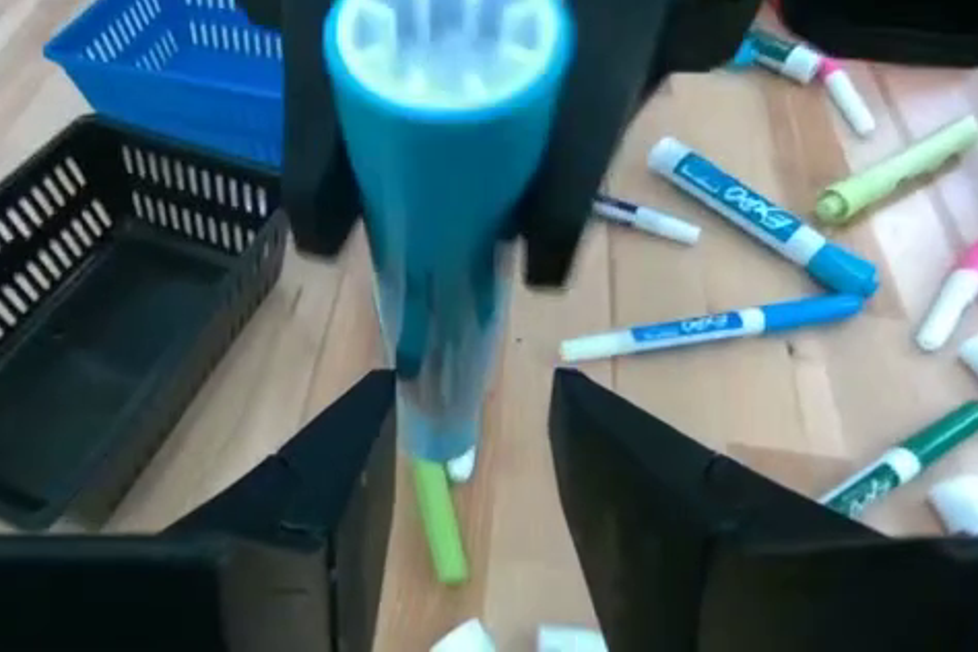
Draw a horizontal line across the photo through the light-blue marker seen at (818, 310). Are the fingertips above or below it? Below
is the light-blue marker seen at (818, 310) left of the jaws No
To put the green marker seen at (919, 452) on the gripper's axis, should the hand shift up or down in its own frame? down
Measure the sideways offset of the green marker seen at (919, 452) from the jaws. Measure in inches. 6.9 right
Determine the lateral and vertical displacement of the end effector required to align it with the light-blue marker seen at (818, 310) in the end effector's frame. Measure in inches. 6.3 right and 2.0 down
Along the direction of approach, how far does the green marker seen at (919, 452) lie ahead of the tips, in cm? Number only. 11.3
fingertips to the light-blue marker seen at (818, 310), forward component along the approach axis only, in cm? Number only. 16.8
